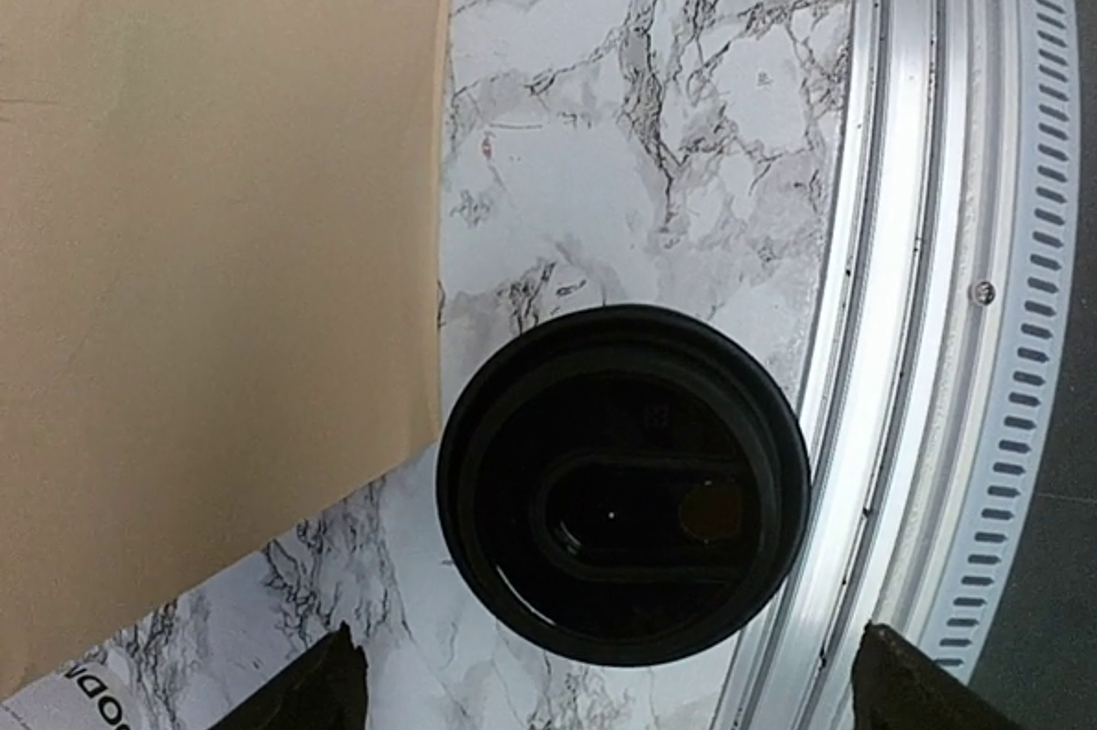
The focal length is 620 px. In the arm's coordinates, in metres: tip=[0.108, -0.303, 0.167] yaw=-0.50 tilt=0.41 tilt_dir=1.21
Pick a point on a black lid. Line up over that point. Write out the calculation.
Black lid: pixel (624, 474)
Going straight down, the gripper lands at: (618, 586)
Error right in the picture ≈ 0.001 m
Error up in the picture ≈ 0.026 m
Picture right, in the arm's axes = (cos(yaw), sin(yaw)) = (cos(-0.50), sin(-0.50)) = (0.878, -0.479)
Picture up, in the arm's axes = (-sin(yaw), cos(yaw)) = (0.479, 0.878)
Move = error right × picture right + error up × picture up = 0.001 × (0.878, -0.479) + 0.026 × (0.479, 0.878) = (0.013, 0.022) m
Goal = tip + move = (0.108, -0.303) + (0.013, 0.022) = (0.121, -0.281) m
Length of the move = √(0.013² + 0.022²) = 0.026 m
Lined up to begin with (within 0.02 m)? 0.026 ≥ 0.02, so no
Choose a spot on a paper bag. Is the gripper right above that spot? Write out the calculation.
Paper bag: pixel (224, 58)
Going straight down, the gripper lands at: (618, 586)
Error right in the picture ≈ -0.077 m
Error up in the picture ≈ 0.113 m
Picture right, in the arm's axes = (cos(yaw), sin(yaw)) = (cos(-0.50), sin(-0.50)) = (0.878, -0.479)
Picture up, in the arm's axes = (-sin(yaw), cos(yaw)) = (0.479, 0.878)
Move = error right × picture right + error up × picture up = -0.077 × (0.878, -0.479) + 0.113 × (0.479, 0.878) = (-0.013, 0.136) m
Goal = tip + move = (0.108, -0.303) + (-0.013, 0.136) = (0.095, -0.167) m
Length of the move = √((-0.013)² + 0.136²) = 0.137 m
Lined up (within 0.02 m)? 0.137 ≥ 0.02, so no
